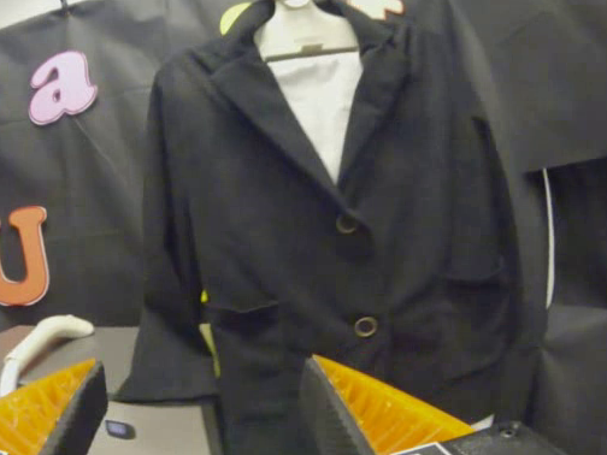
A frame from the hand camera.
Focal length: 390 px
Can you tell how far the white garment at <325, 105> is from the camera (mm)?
approx. 440 mm
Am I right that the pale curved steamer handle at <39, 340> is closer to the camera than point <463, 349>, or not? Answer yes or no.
no
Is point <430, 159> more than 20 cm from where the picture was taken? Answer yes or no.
yes
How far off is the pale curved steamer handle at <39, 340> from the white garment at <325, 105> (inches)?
approx. 23.6 in
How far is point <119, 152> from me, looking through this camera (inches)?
approx. 33.5 in
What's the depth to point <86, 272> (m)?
approx. 0.855 m
